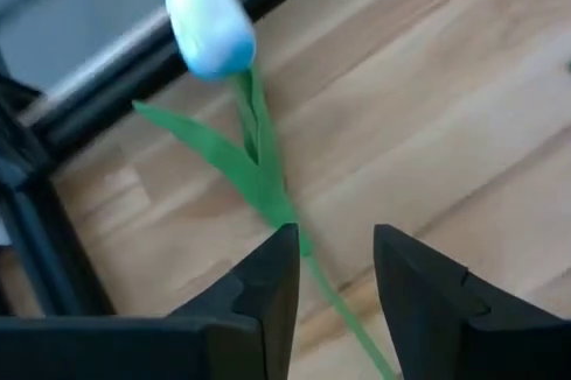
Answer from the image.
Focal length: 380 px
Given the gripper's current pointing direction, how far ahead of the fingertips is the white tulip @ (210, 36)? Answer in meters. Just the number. 0.070
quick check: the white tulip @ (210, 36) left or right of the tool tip left
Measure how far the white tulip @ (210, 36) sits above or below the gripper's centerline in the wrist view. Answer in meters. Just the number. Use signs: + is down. -0.055
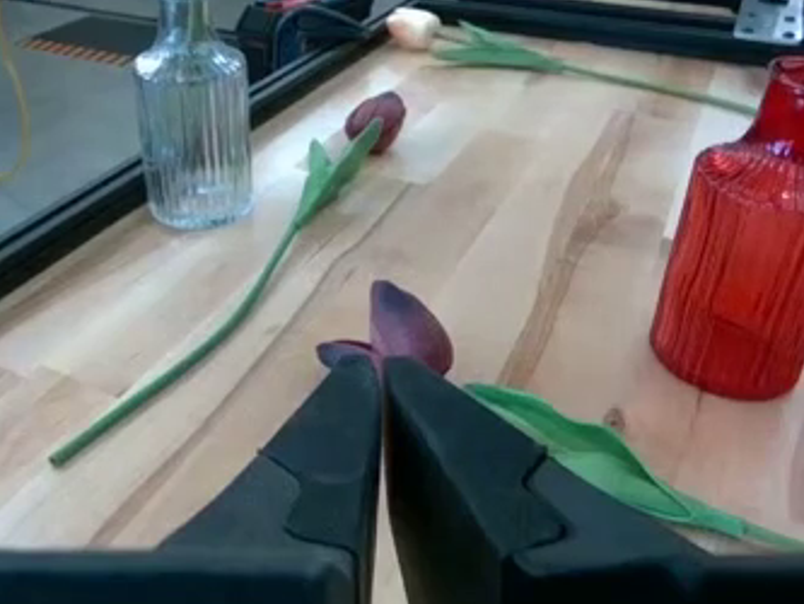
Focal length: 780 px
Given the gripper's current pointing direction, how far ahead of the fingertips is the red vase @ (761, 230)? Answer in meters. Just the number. 0.170
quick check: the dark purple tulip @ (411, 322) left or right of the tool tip right
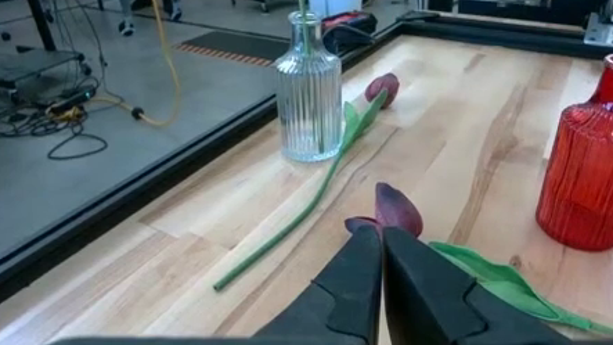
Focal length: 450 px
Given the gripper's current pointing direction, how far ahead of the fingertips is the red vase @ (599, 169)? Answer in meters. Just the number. 0.171
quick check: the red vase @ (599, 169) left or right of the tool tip right
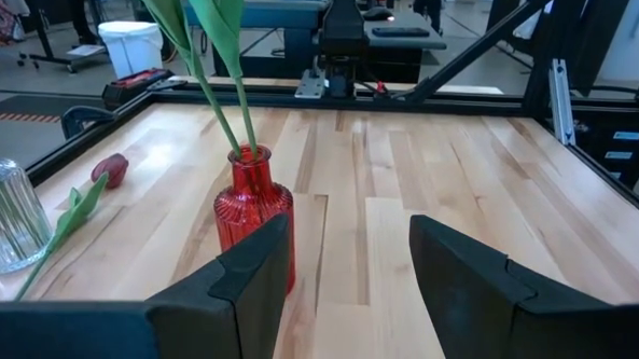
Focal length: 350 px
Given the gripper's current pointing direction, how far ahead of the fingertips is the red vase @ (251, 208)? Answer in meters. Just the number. 0.129
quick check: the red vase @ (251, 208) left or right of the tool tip left
